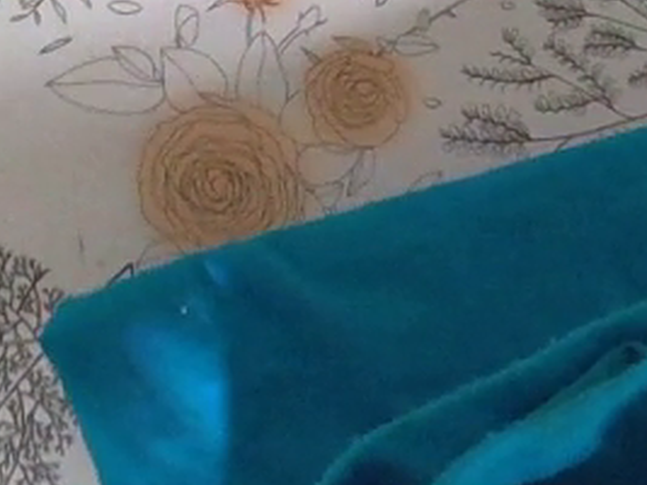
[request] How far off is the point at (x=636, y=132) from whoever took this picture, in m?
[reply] 0.241 meters
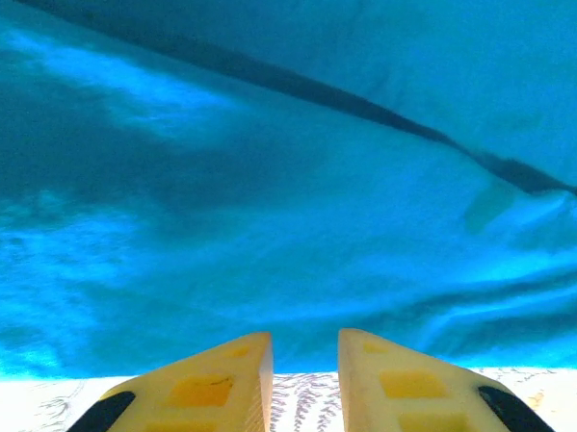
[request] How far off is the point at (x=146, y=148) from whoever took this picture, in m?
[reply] 0.117 meters
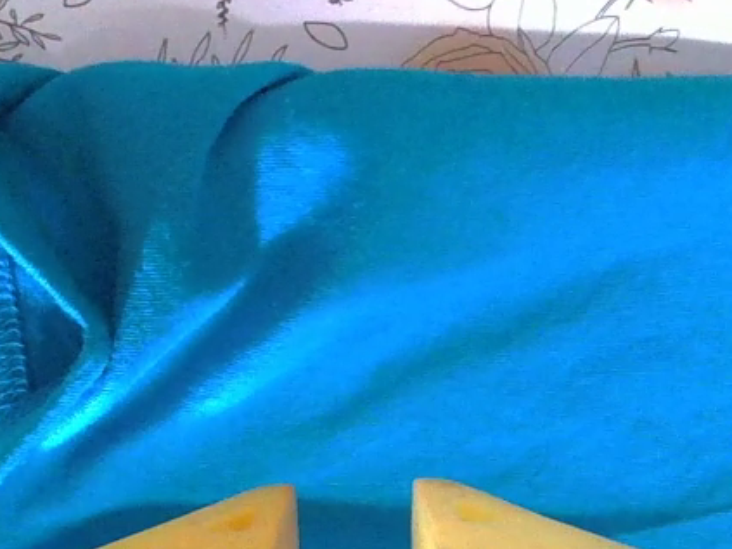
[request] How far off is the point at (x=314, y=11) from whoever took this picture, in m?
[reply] 0.130 meters
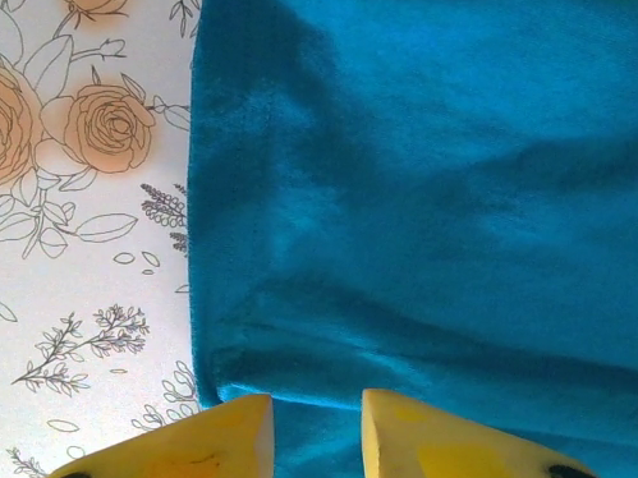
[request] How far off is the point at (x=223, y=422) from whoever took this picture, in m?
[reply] 0.079 meters
